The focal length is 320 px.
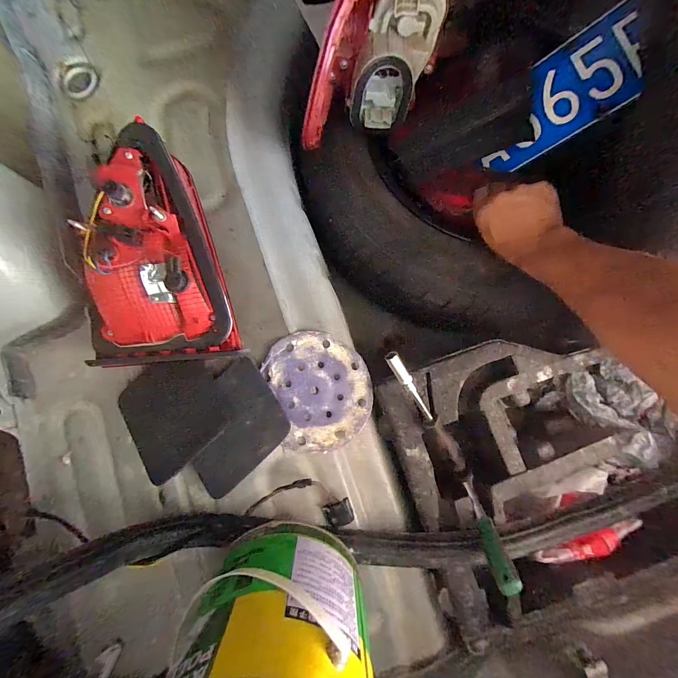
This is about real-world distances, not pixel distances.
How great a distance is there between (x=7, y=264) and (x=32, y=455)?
0.217 m

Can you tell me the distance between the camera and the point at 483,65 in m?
0.556

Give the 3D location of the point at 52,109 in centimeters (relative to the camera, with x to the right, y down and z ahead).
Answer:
(-37.6, -30.2, 42.2)

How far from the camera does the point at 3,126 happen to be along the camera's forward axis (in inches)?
13.53

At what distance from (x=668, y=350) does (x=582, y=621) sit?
0.318 m

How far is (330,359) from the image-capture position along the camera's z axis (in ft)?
1.303

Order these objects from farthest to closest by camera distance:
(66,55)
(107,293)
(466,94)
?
1. (466,94)
2. (66,55)
3. (107,293)

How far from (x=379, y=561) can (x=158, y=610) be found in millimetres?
289

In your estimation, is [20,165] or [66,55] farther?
[66,55]

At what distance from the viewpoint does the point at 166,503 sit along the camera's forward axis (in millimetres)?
370

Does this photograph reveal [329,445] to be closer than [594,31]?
Yes

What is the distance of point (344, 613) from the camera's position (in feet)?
0.834

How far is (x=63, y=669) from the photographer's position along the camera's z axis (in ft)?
1.034

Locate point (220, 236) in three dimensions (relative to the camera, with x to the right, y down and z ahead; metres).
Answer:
(-0.147, -0.127, 0.398)

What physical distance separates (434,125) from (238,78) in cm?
34.1

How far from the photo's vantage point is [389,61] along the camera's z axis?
1.172ft

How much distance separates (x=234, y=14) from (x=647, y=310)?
61.5cm

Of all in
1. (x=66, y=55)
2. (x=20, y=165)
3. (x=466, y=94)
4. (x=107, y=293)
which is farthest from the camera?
(x=466, y=94)

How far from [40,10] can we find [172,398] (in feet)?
2.000

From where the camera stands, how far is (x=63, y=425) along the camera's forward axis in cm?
38.3

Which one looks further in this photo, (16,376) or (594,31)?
(594,31)

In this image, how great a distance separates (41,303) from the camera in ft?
1.191

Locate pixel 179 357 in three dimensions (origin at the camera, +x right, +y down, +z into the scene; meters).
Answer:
(-0.179, 0.021, 0.358)
